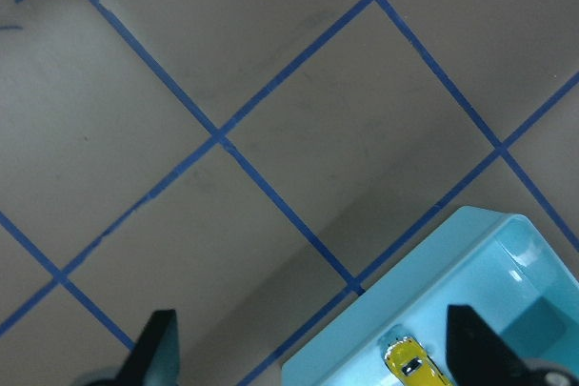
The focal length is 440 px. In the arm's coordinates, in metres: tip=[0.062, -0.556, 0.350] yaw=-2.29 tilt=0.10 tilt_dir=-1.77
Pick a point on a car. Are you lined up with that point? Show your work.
Car: at (409, 361)
Going straight down, the gripper lands at: (261, 194)
Offset right in the picture ≈ 0.166 m
Offset up in the picture ≈ -0.195 m
Picture right, in the arm's axes = (cos(yaw), sin(yaw)) = (cos(-2.29), sin(-2.29)) = (-0.659, -0.752)
Picture up, in the arm's axes = (-sin(yaw), cos(yaw)) = (0.752, -0.659)
Move = offset right · picture right + offset up · picture up = 0.166 · (-0.659, -0.752) + (-0.195) · (0.752, -0.659) = (-0.256, 0.004) m
Goal = tip + move = (0.062, -0.556) + (-0.256, 0.004) = (-0.194, -0.552) m
Distance to move = √((-0.256)² + 0.004²) = 0.256 m
Lined up (within 0.02 m)? 0.256 ≥ 0.02, so no
